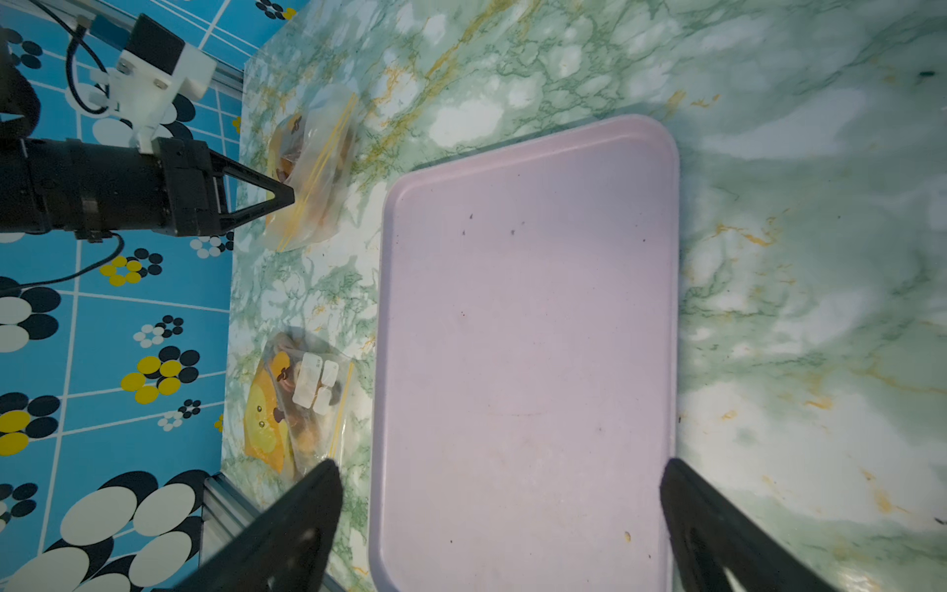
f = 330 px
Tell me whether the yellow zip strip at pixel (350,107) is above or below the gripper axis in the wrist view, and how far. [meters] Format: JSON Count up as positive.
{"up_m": 0.094}
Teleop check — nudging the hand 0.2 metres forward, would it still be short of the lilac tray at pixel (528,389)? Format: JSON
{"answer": false}
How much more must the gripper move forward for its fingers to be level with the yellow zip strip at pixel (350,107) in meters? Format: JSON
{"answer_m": 0.381}
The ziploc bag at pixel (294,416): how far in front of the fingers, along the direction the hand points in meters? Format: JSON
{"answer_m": 0.220}
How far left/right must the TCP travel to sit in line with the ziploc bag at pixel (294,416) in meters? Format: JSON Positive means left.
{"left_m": 0.234}
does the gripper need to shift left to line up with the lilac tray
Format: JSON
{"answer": false}
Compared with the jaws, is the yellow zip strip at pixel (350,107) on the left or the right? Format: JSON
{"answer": "left"}
